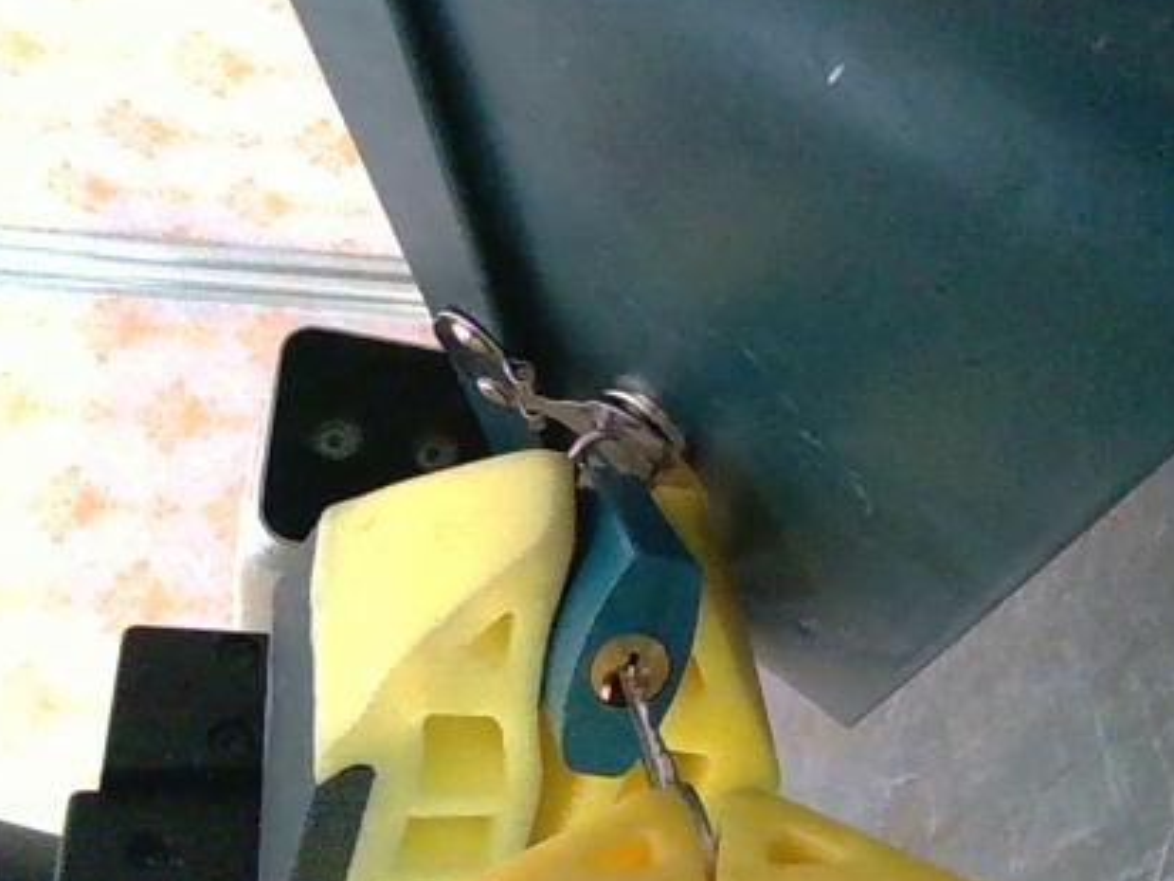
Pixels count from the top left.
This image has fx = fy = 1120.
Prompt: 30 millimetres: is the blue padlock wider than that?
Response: no

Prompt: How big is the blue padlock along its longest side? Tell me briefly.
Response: Approximately 29 millimetres.

